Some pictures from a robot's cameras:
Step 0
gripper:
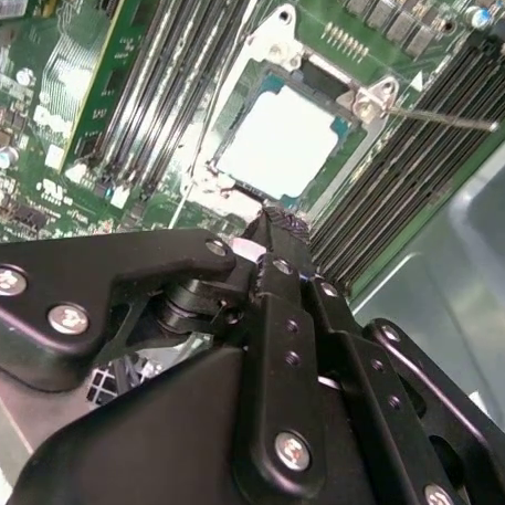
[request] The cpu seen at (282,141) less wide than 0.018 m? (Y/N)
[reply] N.
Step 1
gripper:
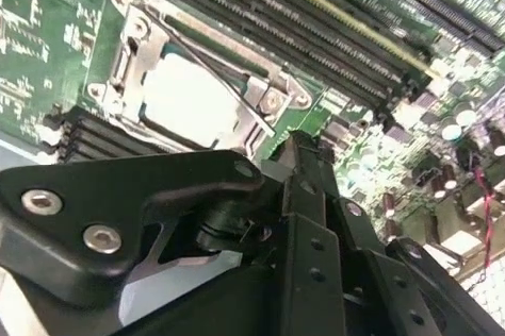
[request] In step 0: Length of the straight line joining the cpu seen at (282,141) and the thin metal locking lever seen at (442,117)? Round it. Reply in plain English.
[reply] Looks like 0.08 m.
